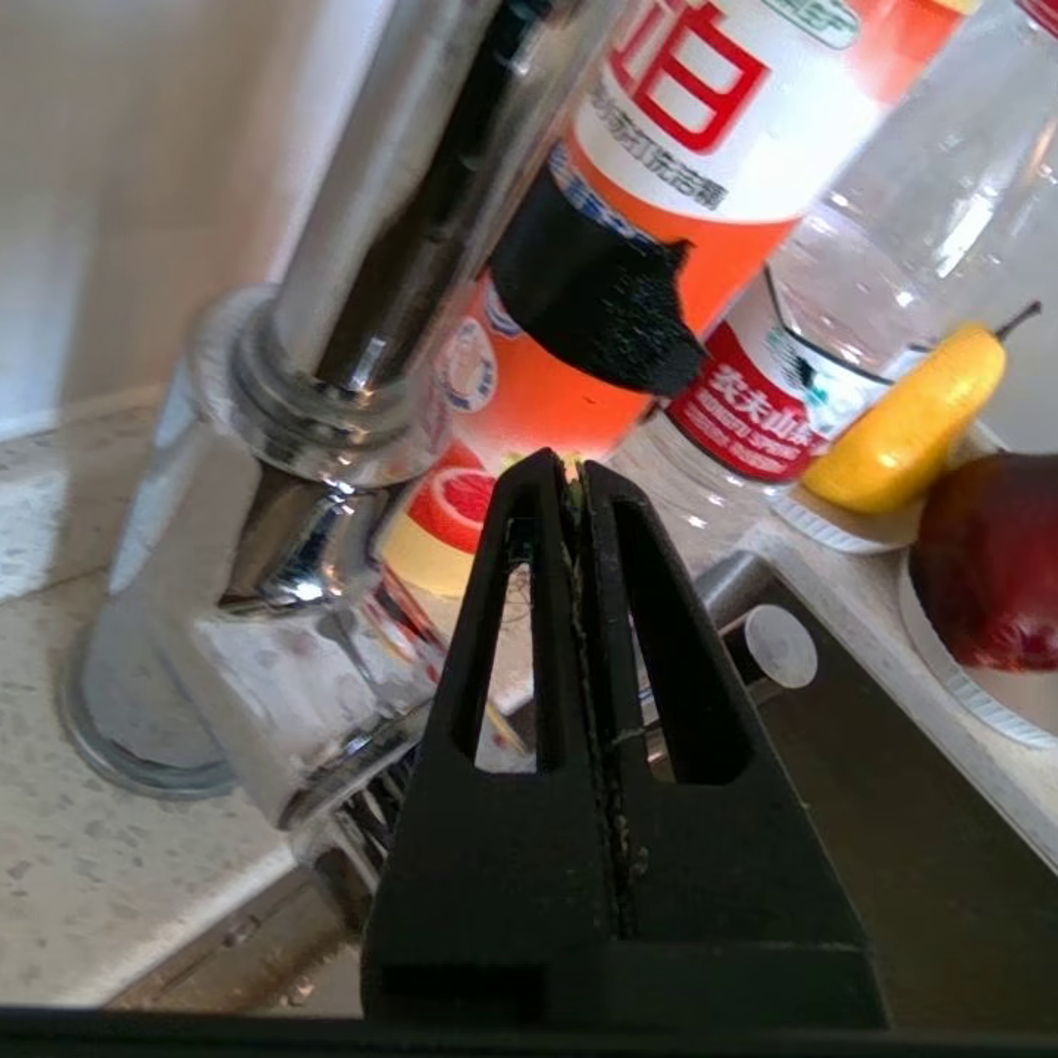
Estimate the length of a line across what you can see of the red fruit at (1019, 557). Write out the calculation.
Physical size ≈ 8.3 cm
Edges: (1019, 454), (1019, 670)
Size in the image = 670 - 454 = 216 px
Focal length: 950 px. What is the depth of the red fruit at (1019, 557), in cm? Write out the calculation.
Depth = focal length * physical size / size in the image = 950 * 8.3 / 216 = 36.5 cm
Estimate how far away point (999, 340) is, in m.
0.371
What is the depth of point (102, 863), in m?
0.196
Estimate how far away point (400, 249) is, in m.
0.129
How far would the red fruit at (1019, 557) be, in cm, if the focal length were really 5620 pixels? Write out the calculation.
Depth = focal length * physical size / size in the image = 5620 * 8.3 / 216 = 216.0 cm
